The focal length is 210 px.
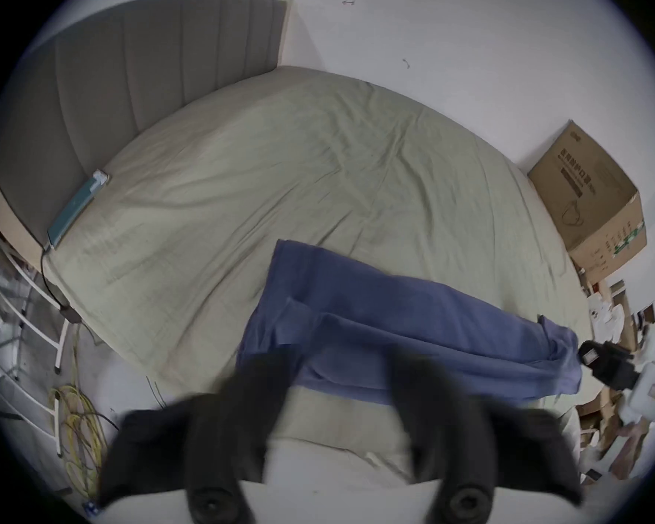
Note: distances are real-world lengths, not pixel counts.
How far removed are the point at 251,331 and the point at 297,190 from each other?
18.7cm

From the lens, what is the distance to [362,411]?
160 mm

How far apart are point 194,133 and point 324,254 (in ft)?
1.206

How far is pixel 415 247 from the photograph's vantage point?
0.875 feet

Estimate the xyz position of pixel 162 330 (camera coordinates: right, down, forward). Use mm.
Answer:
(-156, 65, 153)

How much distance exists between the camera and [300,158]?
12.14 inches

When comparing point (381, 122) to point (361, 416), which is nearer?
point (361, 416)

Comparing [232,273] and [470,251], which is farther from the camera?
[470,251]

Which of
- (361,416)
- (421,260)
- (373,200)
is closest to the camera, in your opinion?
(361,416)

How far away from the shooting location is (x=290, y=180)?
0.912 feet

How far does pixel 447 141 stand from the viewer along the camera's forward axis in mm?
531

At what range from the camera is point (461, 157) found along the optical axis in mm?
490

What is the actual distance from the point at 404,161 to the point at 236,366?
17.05 inches

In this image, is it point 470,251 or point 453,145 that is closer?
point 470,251

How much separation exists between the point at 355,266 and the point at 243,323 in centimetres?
12.2

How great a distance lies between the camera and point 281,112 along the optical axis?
0.389 meters

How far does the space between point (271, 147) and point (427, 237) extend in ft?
0.950

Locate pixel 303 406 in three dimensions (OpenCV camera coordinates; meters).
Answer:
(-0.023, 0.124, 0.154)

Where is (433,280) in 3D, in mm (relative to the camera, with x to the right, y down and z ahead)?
(135, 24, 247)

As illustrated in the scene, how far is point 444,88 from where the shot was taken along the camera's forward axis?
65.5 centimetres

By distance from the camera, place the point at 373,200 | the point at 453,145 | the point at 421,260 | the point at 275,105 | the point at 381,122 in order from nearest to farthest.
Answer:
the point at 421,260 < the point at 373,200 < the point at 275,105 < the point at 381,122 < the point at 453,145

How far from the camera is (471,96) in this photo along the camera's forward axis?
63.0 centimetres

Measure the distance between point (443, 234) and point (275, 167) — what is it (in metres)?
0.276
